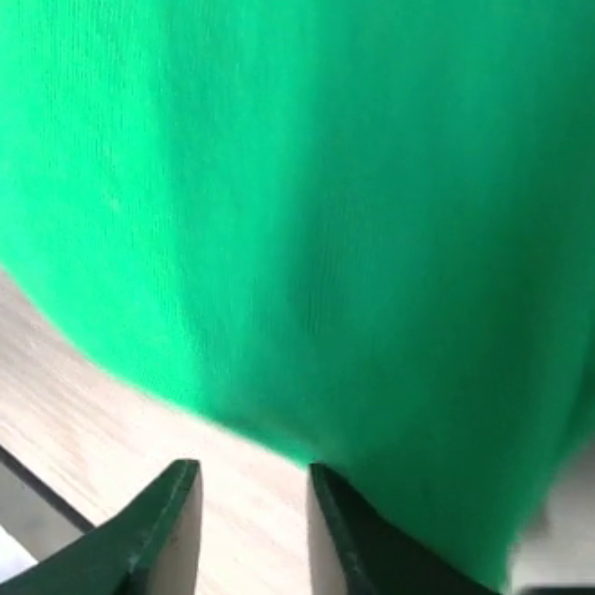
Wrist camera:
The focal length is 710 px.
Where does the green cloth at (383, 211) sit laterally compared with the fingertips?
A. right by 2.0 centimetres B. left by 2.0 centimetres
A
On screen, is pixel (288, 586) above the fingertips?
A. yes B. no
B
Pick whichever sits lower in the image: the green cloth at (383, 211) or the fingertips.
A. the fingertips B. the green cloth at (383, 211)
A
